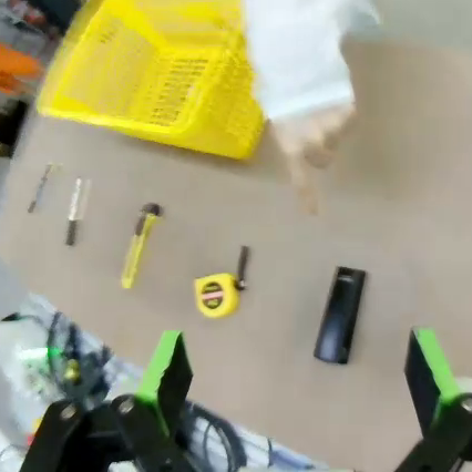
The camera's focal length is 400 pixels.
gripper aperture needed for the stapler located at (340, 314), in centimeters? 3.8 centimeters.
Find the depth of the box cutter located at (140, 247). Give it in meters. 0.626 meters.
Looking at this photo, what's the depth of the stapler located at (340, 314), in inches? 17.8 inches.
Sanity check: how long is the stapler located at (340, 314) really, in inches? 4.5 inches.
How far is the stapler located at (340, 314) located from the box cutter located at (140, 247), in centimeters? 35.7 centimeters.
